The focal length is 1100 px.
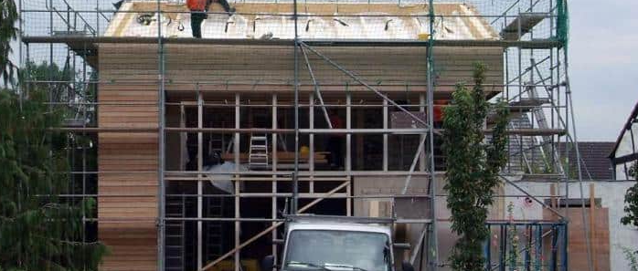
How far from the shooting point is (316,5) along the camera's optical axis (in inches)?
969

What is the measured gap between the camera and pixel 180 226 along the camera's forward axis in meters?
22.3

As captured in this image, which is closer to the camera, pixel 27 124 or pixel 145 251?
pixel 27 124

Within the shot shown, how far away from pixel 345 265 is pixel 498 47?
26.4 feet

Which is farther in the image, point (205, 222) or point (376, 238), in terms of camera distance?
point (205, 222)

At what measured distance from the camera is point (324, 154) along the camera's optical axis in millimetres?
23294

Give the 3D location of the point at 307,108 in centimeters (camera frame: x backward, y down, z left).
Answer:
(-2371, -59, 25)

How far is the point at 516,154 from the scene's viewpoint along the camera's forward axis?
2355 cm

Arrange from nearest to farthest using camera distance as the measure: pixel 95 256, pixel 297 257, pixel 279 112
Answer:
pixel 297 257 → pixel 95 256 → pixel 279 112

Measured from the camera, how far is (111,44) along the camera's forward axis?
22.2m

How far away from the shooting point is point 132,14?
2335 cm

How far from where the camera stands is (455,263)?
18.7 m

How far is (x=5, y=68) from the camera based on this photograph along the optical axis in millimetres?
18152

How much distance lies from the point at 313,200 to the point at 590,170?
25303 millimetres

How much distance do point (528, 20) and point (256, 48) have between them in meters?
5.64

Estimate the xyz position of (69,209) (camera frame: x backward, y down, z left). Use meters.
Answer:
(-19.53, 1.32, 4.46)

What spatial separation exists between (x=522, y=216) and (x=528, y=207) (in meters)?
0.34

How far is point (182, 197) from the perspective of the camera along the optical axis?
22.5 metres

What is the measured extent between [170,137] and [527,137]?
25.3 feet

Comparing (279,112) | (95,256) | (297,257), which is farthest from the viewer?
(279,112)

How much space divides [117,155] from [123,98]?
46.4 inches

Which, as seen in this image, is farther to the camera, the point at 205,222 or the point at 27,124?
the point at 205,222

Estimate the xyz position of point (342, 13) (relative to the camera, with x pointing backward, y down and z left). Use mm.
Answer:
(-24355, -2715, -517)
